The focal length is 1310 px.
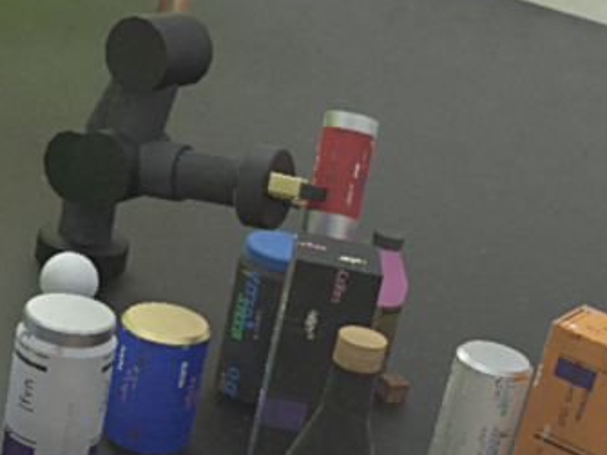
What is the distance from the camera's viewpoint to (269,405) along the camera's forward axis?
1040 mm

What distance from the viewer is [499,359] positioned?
111.0 cm

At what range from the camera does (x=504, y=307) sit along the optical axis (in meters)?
1.60

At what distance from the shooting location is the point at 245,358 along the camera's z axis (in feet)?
3.89

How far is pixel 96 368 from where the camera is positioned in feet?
3.20

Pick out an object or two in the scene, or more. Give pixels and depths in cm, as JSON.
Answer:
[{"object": "box", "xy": [589, 426], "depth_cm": 106.5}, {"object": "bottle", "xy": [341, 174], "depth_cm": 124.9}]
